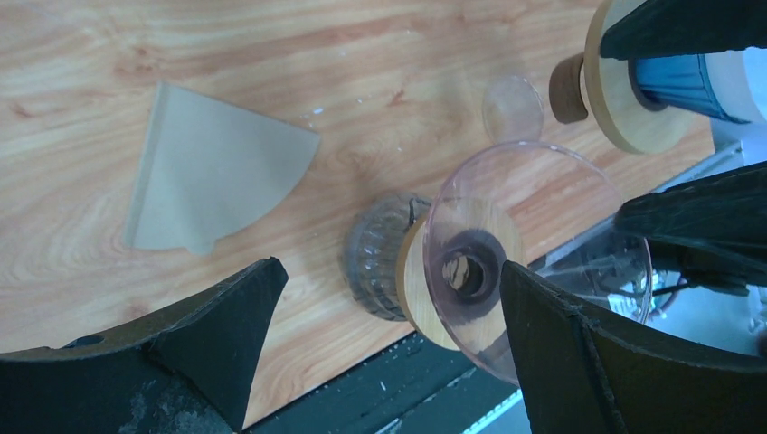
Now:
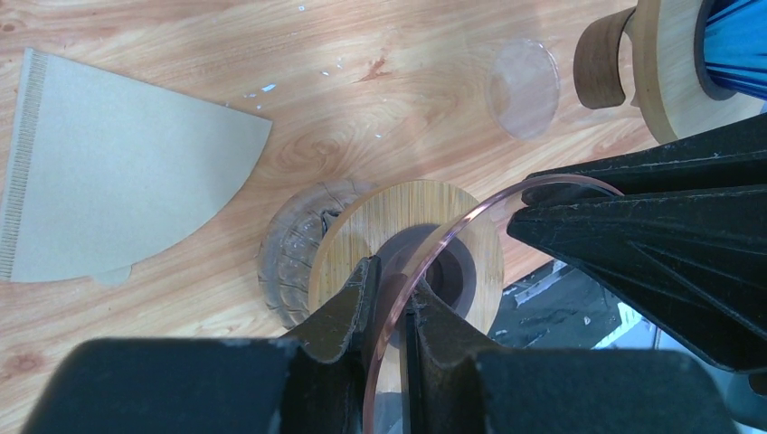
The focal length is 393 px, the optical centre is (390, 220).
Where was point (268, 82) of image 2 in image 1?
[318, 107]
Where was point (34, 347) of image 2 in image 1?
[144, 300]
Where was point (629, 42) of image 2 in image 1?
[583, 74]
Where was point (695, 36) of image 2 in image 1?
[629, 66]
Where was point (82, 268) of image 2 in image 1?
[181, 241]
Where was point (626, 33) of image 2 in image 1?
[583, 69]
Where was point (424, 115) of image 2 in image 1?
[435, 133]
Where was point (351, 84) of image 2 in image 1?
[378, 109]
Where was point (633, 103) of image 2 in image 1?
[593, 116]
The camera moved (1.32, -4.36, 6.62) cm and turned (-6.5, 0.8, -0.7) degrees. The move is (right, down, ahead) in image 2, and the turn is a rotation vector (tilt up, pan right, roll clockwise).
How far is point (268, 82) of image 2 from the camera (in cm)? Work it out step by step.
Match in image 1: (318, 107)
Lens distortion: small
Corrected for the turn = (318, 107) rotated by (6.5, -0.8, 0.7) degrees = (311, 56)
Shift in x = 311 - 268 = 43 px
Pixels from centre = 311 - 390 = -79 px
Depth = (focal length · move right - pixels from centre · move ahead) / shift = (393 · 1.32 - (-79) · 6.62) / 43 = (518.76 - (-522.98)) / 43 = 1041.74 / 43 = 24.2 cm
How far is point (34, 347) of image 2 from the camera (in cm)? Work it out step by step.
Match in image 1: (144, 300)
Lens distortion: small
Corrected for the turn = (144, 300) rotated by (6.5, -0.8, 0.7) degrees = (140, 252)
Shift in x = 140 - 34 = 106 px
Pixels from centre = 140 - 390 = -250 px
Depth = (focal length · move right - pixels from centre · move ahead) / shift = (393 · 1.32 - (-250) · 6.62) / 106 = (518.76 - (-1655)) / 106 = 2173.76 / 106 = 20.5 cm
